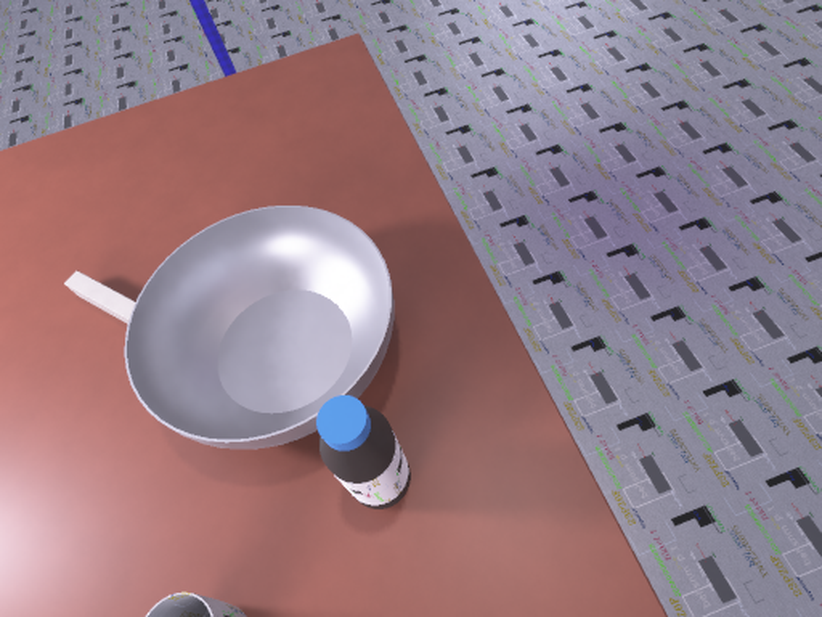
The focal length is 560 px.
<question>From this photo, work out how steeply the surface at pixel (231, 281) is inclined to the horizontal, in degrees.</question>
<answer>40</answer>
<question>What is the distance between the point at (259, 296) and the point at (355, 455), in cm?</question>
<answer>25.0</answer>
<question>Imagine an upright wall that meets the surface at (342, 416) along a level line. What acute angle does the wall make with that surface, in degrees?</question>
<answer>90</answer>
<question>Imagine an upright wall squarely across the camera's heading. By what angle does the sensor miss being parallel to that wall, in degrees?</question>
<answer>57</answer>
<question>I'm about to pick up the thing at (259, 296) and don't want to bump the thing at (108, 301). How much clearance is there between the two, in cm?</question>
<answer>4.2</answer>
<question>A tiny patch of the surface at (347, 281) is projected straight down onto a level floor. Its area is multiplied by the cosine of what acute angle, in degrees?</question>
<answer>37</answer>
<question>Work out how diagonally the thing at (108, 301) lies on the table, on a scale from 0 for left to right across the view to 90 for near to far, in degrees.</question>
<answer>30</answer>
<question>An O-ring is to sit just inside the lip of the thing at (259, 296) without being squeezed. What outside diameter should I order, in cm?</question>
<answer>21.5</answer>
